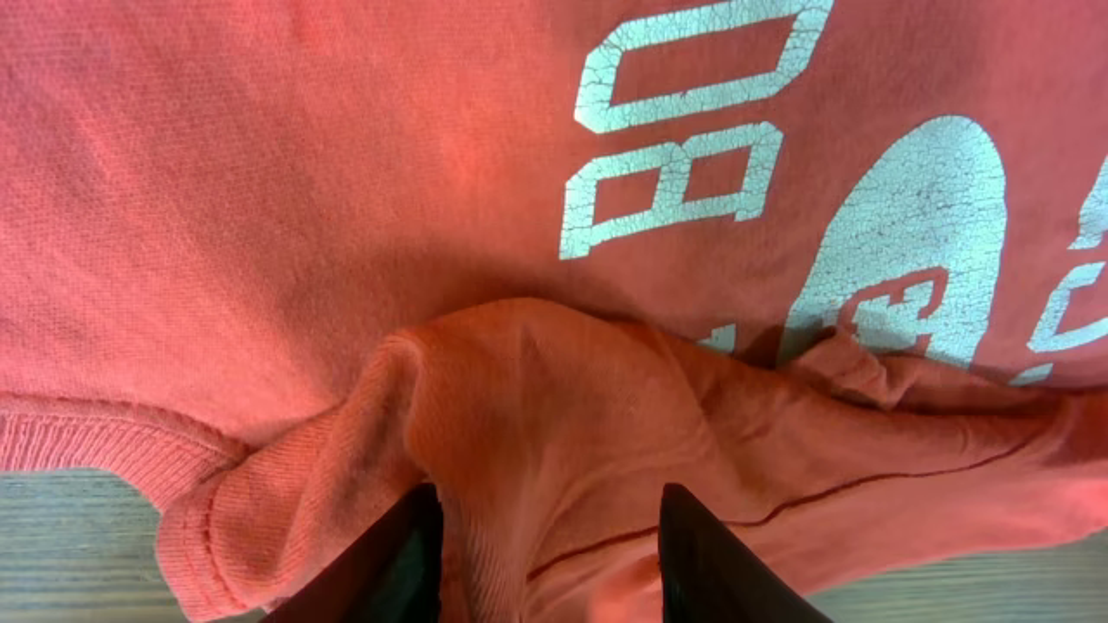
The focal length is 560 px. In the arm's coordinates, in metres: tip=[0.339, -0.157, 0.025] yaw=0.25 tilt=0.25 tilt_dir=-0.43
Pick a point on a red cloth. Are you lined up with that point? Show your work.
Red cloth: pixel (295, 165)
Spot straight below the gripper: (541, 477)
Gap right in the picture ≈ -0.034 m
Gap up in the picture ≈ 0.051 m
Picture right, in the arm's axes = (cos(yaw), sin(yaw)) = (cos(0.25), sin(0.25)) = (0.969, 0.247)
Picture up, in the arm's axes = (-sin(yaw), cos(yaw)) = (-0.247, 0.969)
Move = gap right * picture right + gap up * picture up = -0.034 * (0.969, 0.247) + 0.051 * (-0.247, 0.969) = (-0.046, 0.041) m
Target = tip + move = (0.339, -0.157) + (-0.046, 0.041) = (0.293, -0.116) m
Length of the move = sqrt((-0.046)^2 + 0.041^2) = 0.062 m
Lined up (within 0.02 m)? 0.062 >= 0.02, so no
